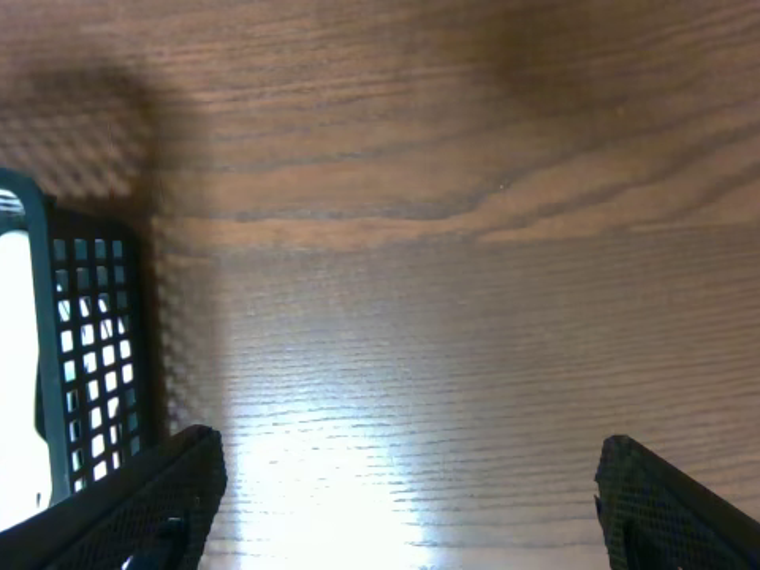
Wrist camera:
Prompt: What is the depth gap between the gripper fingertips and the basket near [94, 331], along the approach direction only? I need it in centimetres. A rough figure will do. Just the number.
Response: 12

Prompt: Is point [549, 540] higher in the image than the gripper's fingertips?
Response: no

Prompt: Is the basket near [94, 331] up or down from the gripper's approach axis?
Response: down

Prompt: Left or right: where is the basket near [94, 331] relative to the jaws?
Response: left

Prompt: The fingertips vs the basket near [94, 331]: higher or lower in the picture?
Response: lower

